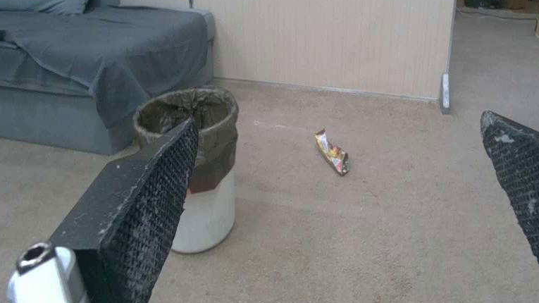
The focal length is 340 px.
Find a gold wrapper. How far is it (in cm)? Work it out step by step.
Pixel: (337, 157)
Endpoints: (315, 133), (348, 169)
Size in the image = √((348 − 315)² + (169 − 133)²) = 49 px
Actual size ≈ 18.0 cm
Distance = focal length × actual size / size in the image = 340 × 18.0 / 49 = 124.9 cm
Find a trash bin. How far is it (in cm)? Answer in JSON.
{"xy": [208, 217], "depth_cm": 84.0}
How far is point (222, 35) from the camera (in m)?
1.847
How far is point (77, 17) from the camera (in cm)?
152.9
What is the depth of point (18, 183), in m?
1.089
